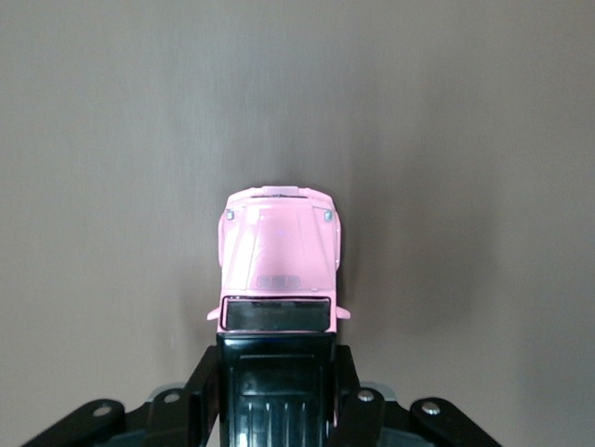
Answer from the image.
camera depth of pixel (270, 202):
14cm.
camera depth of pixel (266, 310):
13cm.
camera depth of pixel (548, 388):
18cm.
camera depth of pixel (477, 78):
16cm.
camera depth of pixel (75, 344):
18cm.
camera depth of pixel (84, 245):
17cm.
